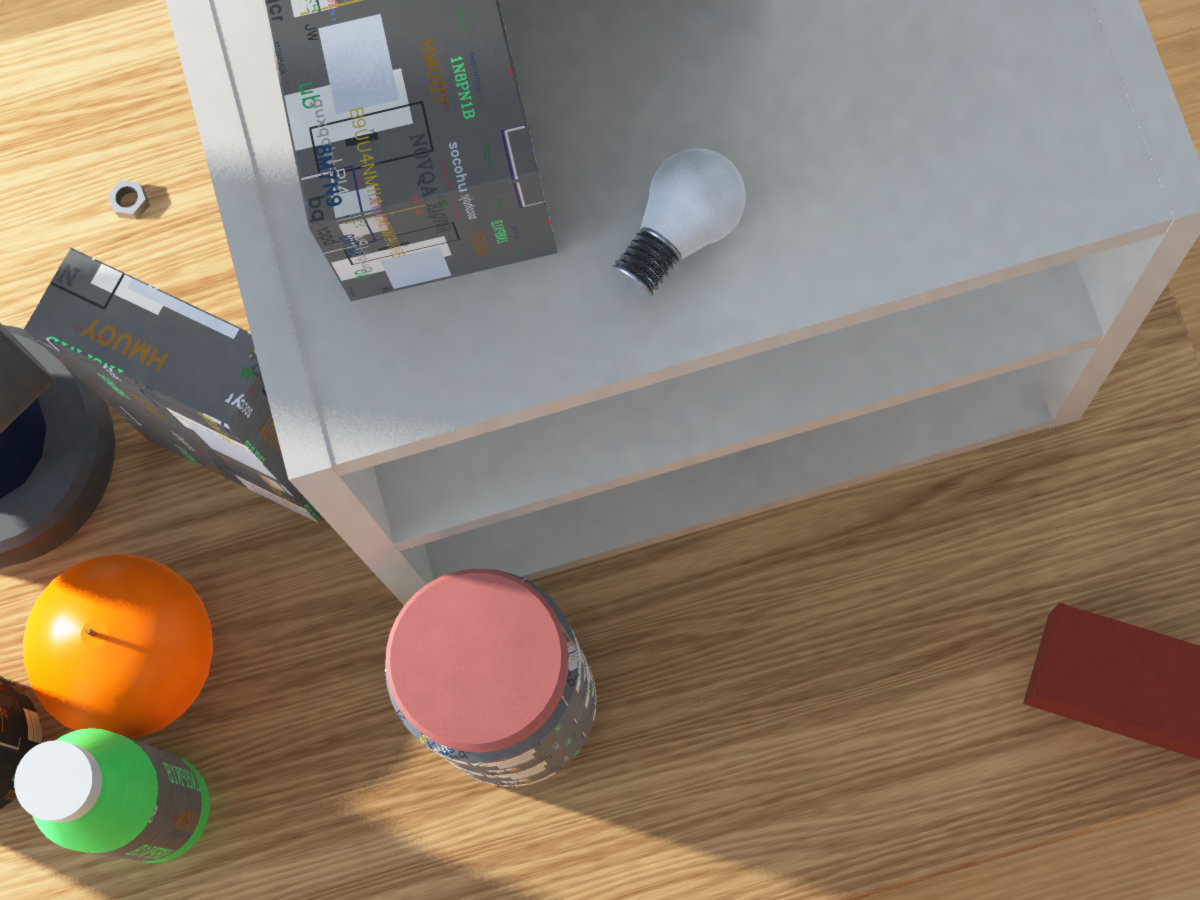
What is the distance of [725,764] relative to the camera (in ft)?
3.07

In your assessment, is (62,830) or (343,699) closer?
(62,830)

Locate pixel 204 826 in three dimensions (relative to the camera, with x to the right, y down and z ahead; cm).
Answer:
(-17.6, 16.8, 94.2)

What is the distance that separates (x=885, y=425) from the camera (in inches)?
37.54

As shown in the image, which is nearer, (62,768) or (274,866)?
(62,768)

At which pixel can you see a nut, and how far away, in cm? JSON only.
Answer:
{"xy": [124, 190], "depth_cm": 101.3}

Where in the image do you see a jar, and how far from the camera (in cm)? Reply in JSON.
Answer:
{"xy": [491, 677], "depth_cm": 80.5}

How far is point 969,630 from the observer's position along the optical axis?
944 mm

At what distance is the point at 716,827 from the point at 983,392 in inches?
9.01

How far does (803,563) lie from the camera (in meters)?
0.96

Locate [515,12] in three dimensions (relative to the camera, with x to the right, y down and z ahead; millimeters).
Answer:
(-29, -150, 722)

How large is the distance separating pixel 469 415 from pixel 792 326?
0.359 ft

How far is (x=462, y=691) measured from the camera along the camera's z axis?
80.4 cm

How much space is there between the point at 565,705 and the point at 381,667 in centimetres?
16.1

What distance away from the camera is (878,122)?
27.77 inches

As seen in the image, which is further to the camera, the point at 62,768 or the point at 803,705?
the point at 803,705

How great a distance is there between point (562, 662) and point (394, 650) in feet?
0.21

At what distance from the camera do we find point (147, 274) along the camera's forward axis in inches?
39.64

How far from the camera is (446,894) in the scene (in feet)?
3.05
